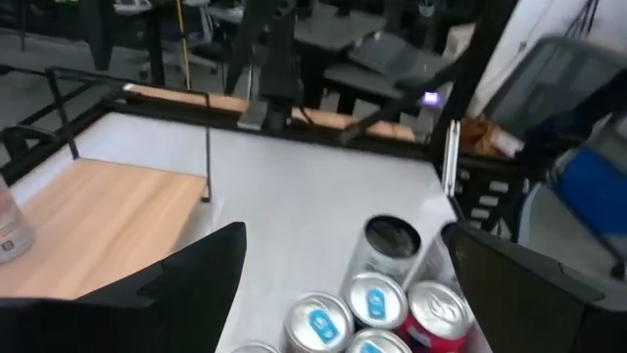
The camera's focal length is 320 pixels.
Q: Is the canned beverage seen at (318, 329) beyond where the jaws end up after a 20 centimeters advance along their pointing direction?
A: no
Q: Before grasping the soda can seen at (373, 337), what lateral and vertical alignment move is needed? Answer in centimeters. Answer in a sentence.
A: Aiming the tool tip at the soda can seen at (373, 337) without moving forward requires 3.2 centimeters to the right and 13.2 centimeters down.
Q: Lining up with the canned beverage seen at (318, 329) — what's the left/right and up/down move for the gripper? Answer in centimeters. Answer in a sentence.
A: The alignment correction needed for the canned beverage seen at (318, 329) in the gripper's own frame is 0.9 centimeters to the left and 13.0 centimeters down.
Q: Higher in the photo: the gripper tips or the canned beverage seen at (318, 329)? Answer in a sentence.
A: In the photo, the gripper tips appear higher than the canned beverage seen at (318, 329).
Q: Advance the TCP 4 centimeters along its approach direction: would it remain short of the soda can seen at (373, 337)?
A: yes
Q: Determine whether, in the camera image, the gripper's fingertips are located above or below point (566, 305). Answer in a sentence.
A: In the camera image, the gripper's fingertips are above point (566, 305).
